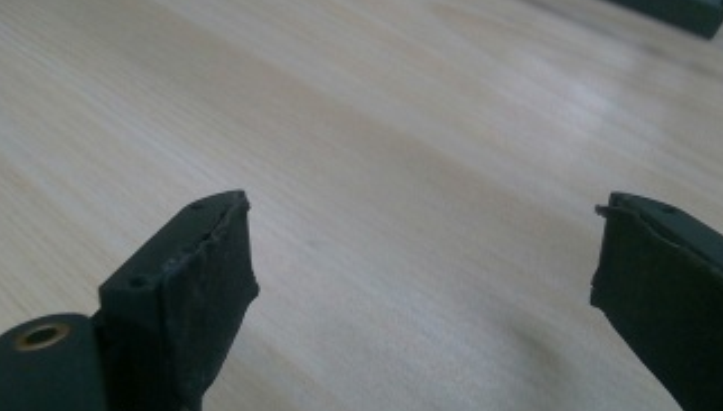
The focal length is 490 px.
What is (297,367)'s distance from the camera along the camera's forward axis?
12.1 centimetres

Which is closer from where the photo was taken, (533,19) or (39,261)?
(39,261)

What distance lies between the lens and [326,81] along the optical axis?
17.3cm

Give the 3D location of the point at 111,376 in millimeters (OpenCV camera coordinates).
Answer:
(-33, 22, 66)

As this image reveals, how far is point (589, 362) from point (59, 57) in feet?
0.665

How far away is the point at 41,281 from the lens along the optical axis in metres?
0.134

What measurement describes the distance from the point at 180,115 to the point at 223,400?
0.095m

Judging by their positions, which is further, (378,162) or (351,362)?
(378,162)

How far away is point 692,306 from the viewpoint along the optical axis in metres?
0.070

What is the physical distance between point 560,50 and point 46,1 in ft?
0.684

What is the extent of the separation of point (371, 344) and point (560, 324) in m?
0.049

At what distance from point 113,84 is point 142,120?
0.074ft

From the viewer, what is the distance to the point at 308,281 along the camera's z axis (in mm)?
133

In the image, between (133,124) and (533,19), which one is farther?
(533,19)

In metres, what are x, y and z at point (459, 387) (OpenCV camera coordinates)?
(0.023, 0.043, 0.118)

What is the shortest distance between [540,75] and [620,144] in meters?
0.039

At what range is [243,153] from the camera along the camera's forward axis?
0.156 metres

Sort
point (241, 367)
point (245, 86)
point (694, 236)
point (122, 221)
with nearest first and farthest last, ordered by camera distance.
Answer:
point (694, 236) < point (241, 367) < point (122, 221) < point (245, 86)

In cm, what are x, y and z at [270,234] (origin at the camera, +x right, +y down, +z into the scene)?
(-2.6, 0.8, 14.1)

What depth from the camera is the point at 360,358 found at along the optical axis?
122 mm

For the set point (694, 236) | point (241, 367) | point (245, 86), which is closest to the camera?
point (694, 236)

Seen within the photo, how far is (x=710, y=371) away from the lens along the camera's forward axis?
0.067 meters

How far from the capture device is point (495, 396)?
116 mm
